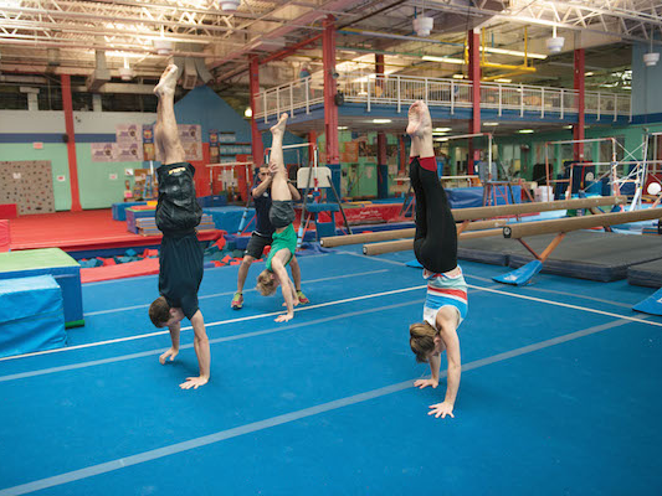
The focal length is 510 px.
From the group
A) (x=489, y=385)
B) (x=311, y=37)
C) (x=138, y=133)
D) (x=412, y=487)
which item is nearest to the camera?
(x=412, y=487)

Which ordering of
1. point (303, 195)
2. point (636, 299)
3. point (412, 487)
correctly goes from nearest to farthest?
point (412, 487) → point (636, 299) → point (303, 195)

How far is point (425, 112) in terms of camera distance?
2982 millimetres

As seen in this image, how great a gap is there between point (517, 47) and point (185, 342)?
22107 millimetres

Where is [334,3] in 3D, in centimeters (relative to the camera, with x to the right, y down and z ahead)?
(10, -640, 1320)

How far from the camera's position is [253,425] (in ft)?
10.1

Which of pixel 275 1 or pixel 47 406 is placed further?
pixel 275 1

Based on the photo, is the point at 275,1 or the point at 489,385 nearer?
the point at 489,385

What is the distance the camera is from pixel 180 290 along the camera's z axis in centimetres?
368

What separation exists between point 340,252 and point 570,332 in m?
5.73

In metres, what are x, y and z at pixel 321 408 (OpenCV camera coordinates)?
(-0.07, 1.05, 3.30)

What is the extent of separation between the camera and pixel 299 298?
6045 millimetres

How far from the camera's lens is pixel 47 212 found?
21067 mm

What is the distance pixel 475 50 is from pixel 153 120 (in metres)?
13.9

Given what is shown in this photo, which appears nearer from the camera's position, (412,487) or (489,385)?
(412,487)

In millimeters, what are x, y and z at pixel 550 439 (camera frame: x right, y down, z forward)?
(1224, 1069, 2828)

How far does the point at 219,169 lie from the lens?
2355 cm

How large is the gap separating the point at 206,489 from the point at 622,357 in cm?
330

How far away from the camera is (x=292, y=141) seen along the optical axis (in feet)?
82.7

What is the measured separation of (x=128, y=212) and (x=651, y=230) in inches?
451

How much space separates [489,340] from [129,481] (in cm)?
316

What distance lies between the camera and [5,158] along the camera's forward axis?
20154 mm

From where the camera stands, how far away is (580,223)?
5.37 meters
